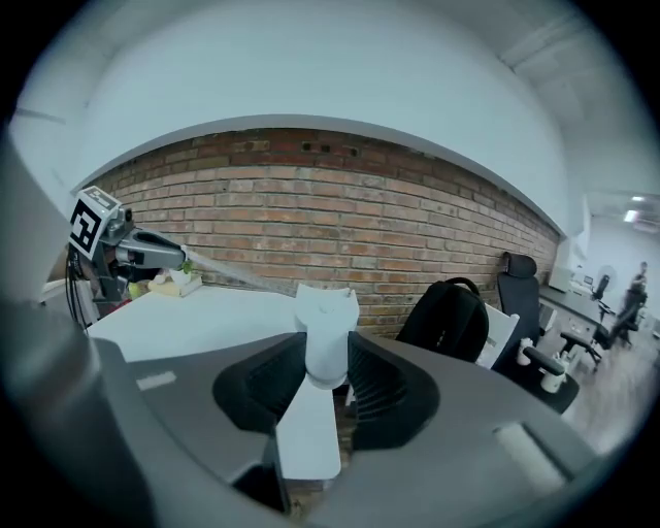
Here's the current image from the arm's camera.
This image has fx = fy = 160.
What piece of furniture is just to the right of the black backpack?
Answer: A black office chair
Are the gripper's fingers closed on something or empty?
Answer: They are closed around a white object.
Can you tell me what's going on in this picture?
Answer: A wide-angle view from a gripper shows its black fingers around a white object in front of a white table and a brick wall, with another robot arm on the left and office chairs on the right.
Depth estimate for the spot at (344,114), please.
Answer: 40.7 cm
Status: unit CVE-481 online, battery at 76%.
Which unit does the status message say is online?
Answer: CVE-481
